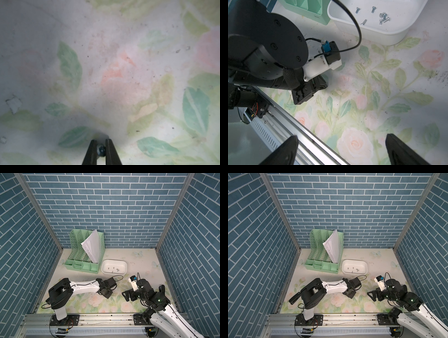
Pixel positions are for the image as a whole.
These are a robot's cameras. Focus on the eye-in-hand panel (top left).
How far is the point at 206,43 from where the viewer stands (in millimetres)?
84

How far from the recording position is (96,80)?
81 mm

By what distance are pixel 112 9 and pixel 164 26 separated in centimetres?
4.2

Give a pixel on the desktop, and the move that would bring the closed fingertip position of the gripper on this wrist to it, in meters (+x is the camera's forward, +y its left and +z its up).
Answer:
(115, 85), offset (-0.008, -0.013, 0.052)

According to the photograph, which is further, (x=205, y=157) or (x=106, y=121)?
(x=205, y=157)

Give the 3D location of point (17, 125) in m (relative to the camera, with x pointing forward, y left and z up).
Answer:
(0.082, 0.091, -0.040)

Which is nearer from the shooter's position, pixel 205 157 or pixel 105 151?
pixel 105 151

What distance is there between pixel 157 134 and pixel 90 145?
0.069 m

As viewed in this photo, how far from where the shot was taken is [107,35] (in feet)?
0.247

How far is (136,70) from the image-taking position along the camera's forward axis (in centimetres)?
8.3

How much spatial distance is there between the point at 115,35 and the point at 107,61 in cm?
2.0

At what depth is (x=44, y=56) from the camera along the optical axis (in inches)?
2.88

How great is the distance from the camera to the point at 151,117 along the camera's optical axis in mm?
94

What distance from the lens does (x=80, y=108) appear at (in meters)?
0.084

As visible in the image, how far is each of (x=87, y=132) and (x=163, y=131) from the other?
0.077m

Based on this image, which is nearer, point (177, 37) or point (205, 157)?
point (177, 37)

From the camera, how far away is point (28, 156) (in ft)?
0.293

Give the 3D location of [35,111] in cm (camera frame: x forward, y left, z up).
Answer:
(8.1, 7.1, -2.6)
